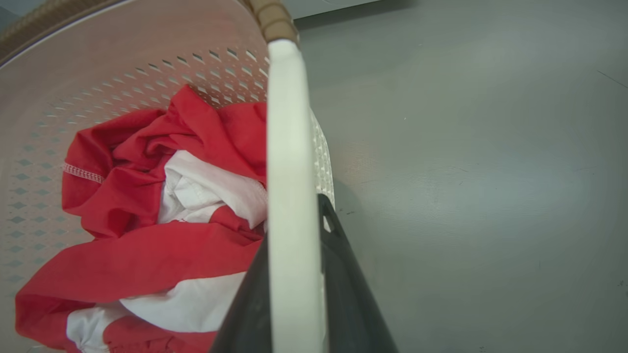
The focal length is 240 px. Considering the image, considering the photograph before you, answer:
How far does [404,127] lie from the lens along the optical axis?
236 millimetres

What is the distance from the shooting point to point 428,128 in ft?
0.77

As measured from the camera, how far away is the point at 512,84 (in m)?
0.22

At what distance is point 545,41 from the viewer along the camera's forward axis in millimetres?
256

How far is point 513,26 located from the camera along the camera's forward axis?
260mm

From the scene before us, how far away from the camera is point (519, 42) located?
0.830ft

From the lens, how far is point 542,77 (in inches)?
8.83
